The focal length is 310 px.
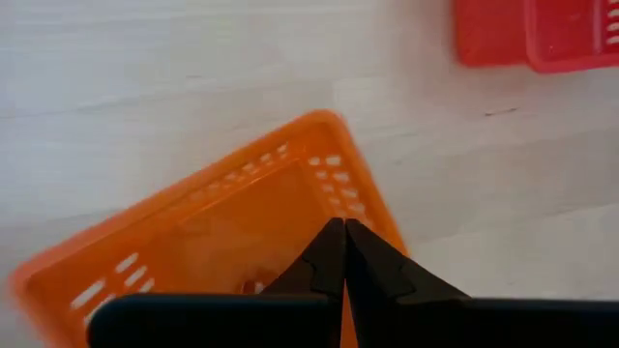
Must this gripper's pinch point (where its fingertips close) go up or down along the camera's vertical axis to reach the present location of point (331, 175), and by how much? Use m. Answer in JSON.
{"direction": "up", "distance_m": 0.020}

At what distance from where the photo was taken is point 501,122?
0.177m

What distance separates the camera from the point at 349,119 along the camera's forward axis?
16.1cm

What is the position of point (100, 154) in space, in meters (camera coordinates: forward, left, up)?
(0.142, 0.097, 0.011)

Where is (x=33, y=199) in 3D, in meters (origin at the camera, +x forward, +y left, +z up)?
(0.139, 0.125, -0.010)

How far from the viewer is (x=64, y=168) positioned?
5.50 inches

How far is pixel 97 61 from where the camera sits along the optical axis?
0.137m

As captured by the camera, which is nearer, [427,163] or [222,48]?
[222,48]

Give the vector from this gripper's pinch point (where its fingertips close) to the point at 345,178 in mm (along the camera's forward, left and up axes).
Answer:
(53, -7, 19)

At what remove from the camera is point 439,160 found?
173 millimetres

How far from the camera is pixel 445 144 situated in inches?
6.77

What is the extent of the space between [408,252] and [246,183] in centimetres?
9.7

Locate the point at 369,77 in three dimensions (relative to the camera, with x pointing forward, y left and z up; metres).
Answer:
(0.160, -0.029, 0.051)

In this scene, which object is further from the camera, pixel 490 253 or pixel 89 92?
pixel 490 253

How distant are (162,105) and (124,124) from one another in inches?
0.74

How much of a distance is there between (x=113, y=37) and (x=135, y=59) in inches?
0.49

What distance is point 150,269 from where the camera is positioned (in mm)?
149

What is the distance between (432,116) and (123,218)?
0.164 meters

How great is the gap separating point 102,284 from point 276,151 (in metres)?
0.103

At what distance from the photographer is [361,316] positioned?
0.260 feet

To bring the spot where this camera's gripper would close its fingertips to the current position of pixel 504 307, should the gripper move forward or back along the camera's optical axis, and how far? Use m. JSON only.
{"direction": "back", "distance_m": 0.075}

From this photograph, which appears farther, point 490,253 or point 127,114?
point 490,253

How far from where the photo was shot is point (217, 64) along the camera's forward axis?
147mm

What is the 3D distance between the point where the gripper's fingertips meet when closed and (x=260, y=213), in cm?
5.9

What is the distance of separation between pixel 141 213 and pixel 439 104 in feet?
0.527
